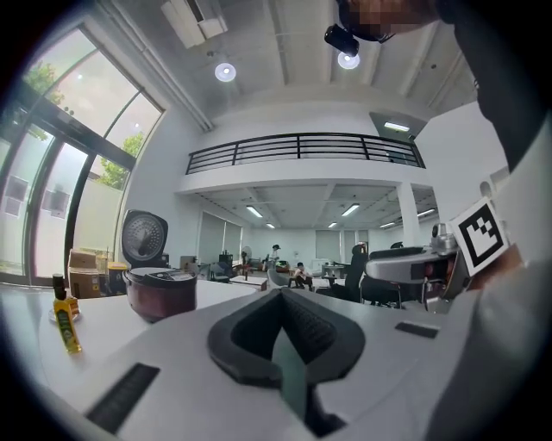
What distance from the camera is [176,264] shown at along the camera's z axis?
2883mm

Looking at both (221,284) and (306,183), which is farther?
(306,183)

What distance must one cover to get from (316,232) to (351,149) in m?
4.541

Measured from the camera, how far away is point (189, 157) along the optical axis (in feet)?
10.429

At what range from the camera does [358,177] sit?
83.67 inches

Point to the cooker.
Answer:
[159,293]

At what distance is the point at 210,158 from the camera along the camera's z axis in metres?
3.035

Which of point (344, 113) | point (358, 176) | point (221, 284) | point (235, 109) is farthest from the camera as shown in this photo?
point (235, 109)

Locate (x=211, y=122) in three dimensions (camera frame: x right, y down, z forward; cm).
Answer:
(-210.4, -320.7, 324.8)

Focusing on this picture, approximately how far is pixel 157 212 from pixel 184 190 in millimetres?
838

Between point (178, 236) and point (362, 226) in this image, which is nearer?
point (178, 236)

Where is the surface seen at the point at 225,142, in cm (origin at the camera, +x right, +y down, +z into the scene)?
(-147.0, -227.3, 315.3)

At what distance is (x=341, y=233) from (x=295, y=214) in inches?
109.28

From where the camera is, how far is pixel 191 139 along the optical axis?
313.8 cm

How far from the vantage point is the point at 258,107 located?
3.026 m

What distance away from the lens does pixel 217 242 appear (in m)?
4.880

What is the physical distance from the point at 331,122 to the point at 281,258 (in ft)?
19.526

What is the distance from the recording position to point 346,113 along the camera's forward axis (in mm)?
2678
